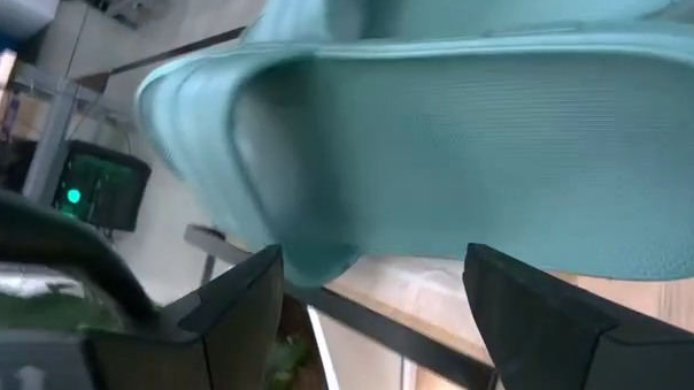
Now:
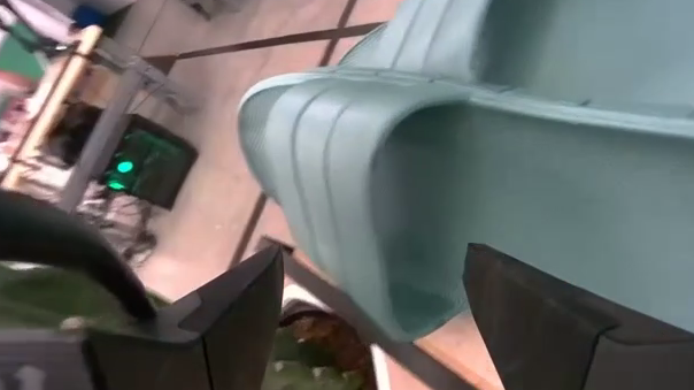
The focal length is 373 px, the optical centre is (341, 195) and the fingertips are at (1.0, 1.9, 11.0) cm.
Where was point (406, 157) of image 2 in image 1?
[272, 119]
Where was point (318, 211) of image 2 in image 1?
[209, 181]
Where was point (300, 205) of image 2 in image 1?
[198, 182]
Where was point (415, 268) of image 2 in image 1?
[314, 224]
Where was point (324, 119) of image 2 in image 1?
[190, 94]
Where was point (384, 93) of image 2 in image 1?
[238, 61]
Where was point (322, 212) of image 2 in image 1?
[211, 181]
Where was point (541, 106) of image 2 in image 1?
[390, 47]
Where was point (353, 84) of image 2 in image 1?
[218, 60]
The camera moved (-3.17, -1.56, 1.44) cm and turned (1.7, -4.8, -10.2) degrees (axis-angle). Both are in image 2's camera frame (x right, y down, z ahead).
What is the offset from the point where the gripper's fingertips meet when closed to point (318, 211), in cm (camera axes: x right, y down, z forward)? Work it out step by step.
In image 1: (209, 181)
Lens distortion: small
Corrected for the turn = (209, 181) rotated by (-1.7, 4.8, 10.2) degrees = (247, 172)
Disparity in x = 247 - 318 = -71 px
Pixels from centre = 247 - 341 = -94 px
Depth = (focal length · move right - pixels from centre · move ahead) / disparity = (373 · (-3.17) - (-94) · 1.44) / (-71) = (-1182.41 - (-135.36)) / (-71) = -1047.05 / (-71) = 14.7 cm
Right of the camera = (x - centre x) · depth / focal length = (318 - 341) · 14.7 / 373 = -0.9 cm
Down from the camera = (y - centre y) · depth / focal length = (211 - 195) · 14.7 / 373 = 0.6 cm
Offset = (right, down, depth) - fingertips = (-0.9, 0.6, 14.7) - (1.0, 1.9, 11.0) = (-1.9, -1.3, 3.7) cm
Would closing now pinch that exact spot? no
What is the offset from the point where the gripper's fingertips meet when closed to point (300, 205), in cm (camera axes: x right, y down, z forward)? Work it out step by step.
In image 1: (198, 182)
Lens distortion: small
Corrected for the turn = (198, 182) rotated by (-1.7, 4.8, 10.2) degrees = (236, 172)
Disparity in x = 236 - 300 = -64 px
Pixels from centre = 236 - 341 = -105 px
Depth = (focal length · move right - pixels from centre · move ahead) / disparity = (373 · (-3.17) - (-105) · 1.44) / (-64) = (-1182.41 - (-151.2)) / (-64) = -1031.21 / (-64) = 16.1 cm
Right of the camera = (x - centre x) · depth / focal length = (300 - 341) · 16.1 / 373 = -1.8 cm
Down from the camera = (y - centre y) · depth / focal length = (205 - 195) · 16.1 / 373 = 0.4 cm
Offset = (right, down, depth) - fingertips = (-1.8, 0.4, 16.1) - (1.0, 1.9, 11.0) = (-2.8, -1.5, 5.1) cm
Would closing now pinch that exact spot? no
